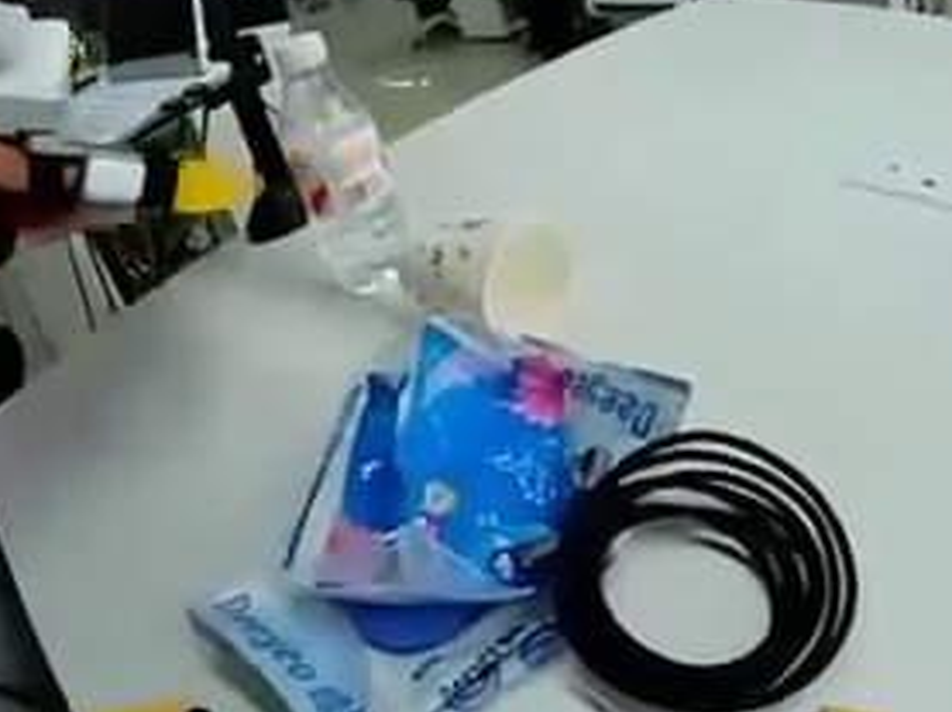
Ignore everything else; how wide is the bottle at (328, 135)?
I'd put it at 2.1 inches.
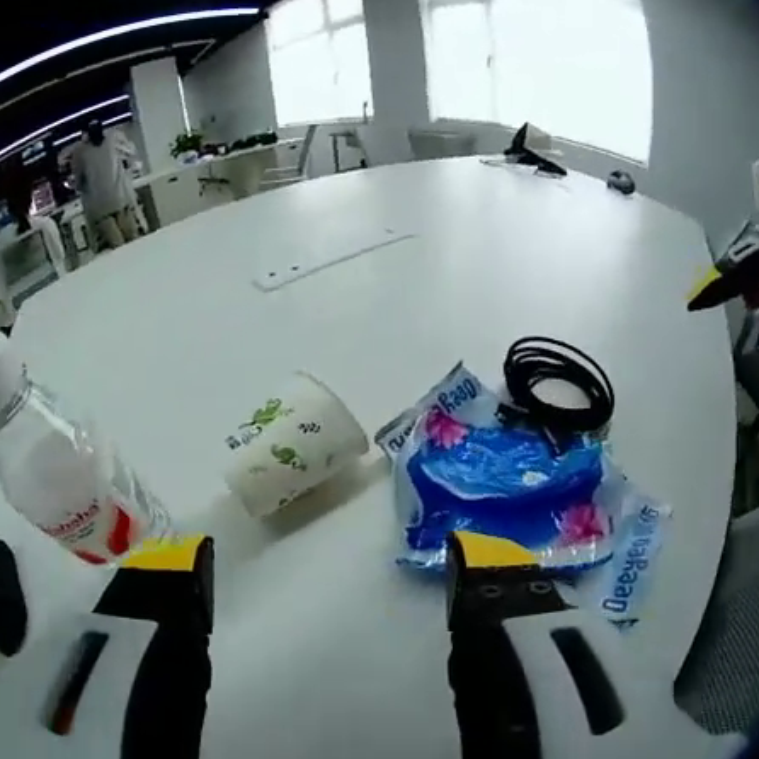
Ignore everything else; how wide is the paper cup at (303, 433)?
I'd put it at 3.1 inches.
